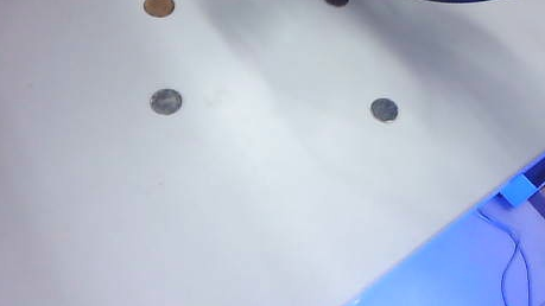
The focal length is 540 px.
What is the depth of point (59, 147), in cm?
31.0
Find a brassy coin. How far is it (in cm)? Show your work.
Position in the image: (159, 5)
Endpoints: (143, 5), (175, 5)
Size in the image = 175 - 143 = 32 px
Real size ~ 2.1 cm
Distance = focal length * real size / size in the image = 540 * 2.1 / 32 = 35.4 cm
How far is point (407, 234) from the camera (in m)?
0.312
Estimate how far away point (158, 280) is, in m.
0.279
